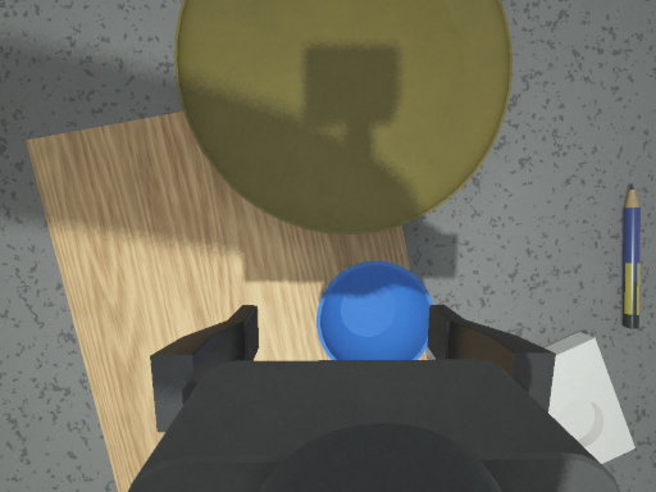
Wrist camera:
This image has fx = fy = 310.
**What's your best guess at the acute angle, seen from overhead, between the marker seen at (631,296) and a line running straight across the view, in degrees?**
87

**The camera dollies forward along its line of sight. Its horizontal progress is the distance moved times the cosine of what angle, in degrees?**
85

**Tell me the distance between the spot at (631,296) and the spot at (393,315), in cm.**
21.7

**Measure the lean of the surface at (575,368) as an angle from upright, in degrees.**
90

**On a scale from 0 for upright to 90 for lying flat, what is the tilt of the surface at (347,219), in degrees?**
68

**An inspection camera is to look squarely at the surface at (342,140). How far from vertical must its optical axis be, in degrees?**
0

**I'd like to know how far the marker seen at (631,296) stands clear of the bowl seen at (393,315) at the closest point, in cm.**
19.4

